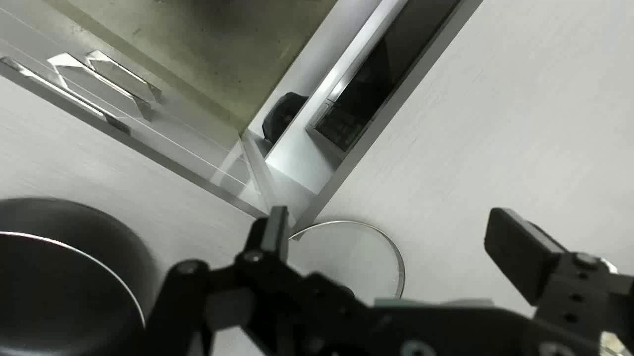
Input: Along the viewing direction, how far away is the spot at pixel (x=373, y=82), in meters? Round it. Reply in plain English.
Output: Looking through the camera, the spot at pixel (x=373, y=82) is about 0.79 meters away.
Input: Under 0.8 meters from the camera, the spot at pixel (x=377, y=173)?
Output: yes
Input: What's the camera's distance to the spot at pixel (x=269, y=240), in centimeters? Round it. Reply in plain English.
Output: From the lens, the spot at pixel (x=269, y=240) is about 13 centimeters away.
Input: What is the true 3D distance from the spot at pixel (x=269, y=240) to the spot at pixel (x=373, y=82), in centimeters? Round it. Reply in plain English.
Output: Measured point to point, the spot at pixel (x=269, y=240) and the spot at pixel (x=373, y=82) are 72 centimeters apart.
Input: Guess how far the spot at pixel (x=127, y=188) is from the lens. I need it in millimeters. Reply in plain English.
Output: Along the camera's viewing axis, the spot at pixel (x=127, y=188) is 426 millimeters out.
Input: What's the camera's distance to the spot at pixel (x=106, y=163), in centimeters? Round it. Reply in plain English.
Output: Measured from the camera, the spot at pixel (x=106, y=163) is 41 centimeters away.
